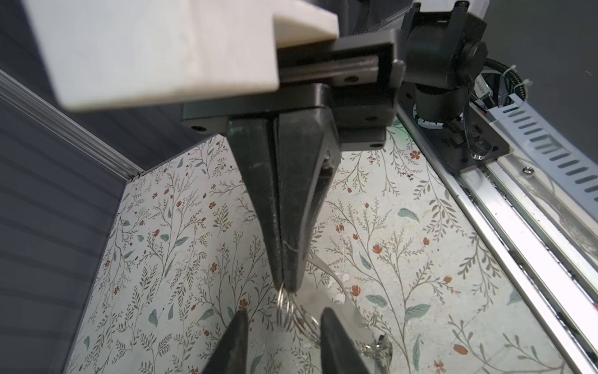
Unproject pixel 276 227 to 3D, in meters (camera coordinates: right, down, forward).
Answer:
(-0.011, 0.017, 0.111)

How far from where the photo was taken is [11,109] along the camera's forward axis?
1.648ft

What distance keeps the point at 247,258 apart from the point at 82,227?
488mm

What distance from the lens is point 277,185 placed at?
10.8 centimetres

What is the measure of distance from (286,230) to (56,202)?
0.706 meters

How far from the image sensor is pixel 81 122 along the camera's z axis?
60.0cm

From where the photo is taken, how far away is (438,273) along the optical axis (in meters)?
0.288

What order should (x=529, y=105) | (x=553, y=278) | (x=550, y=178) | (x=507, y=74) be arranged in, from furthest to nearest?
(x=507, y=74) > (x=529, y=105) > (x=550, y=178) > (x=553, y=278)

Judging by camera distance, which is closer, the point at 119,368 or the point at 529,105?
the point at 529,105

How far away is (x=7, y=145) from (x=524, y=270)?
35.44 inches

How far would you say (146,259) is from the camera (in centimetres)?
48.7

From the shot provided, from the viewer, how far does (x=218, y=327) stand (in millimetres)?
353

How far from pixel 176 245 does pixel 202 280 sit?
0.369 ft

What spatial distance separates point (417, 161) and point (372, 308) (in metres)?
0.202

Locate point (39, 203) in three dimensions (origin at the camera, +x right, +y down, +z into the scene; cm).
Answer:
(-57.8, 3.5, 49.7)

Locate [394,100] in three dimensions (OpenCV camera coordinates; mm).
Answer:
(43, -37, 114)

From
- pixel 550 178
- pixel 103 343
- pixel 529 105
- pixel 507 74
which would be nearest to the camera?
pixel 550 178

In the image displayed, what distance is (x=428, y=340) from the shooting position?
0.261 meters

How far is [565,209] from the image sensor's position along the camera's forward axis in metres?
0.273

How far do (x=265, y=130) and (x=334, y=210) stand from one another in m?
0.290

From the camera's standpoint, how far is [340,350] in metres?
0.073

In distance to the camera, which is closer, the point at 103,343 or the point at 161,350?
the point at 161,350
